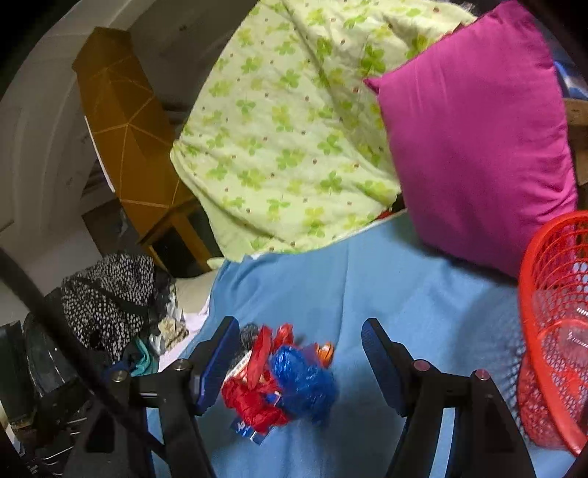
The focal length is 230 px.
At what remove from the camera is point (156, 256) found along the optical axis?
1.15 meters

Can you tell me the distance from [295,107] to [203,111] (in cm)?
51.4

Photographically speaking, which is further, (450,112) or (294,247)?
(294,247)

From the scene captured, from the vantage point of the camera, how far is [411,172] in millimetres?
323

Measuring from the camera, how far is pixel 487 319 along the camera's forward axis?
217 mm

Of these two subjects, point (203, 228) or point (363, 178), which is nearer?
point (363, 178)

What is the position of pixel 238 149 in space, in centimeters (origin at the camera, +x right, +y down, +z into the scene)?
(-28.4, -52.4, 96.4)

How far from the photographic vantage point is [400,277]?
398mm

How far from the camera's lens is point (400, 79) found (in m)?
0.25

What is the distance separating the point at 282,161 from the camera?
93.7cm

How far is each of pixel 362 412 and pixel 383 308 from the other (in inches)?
7.10

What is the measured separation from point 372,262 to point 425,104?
0.36 meters

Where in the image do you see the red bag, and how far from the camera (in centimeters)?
(253, 400), 23.8 centimeters

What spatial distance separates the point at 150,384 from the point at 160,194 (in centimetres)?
117.4

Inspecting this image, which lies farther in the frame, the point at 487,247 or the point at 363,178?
the point at 363,178

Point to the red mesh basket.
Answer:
(551, 331)

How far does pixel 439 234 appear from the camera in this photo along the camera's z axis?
1.094ft

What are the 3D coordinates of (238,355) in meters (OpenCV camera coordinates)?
(-0.113, 0.183, 0.394)

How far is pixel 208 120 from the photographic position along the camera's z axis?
0.95m
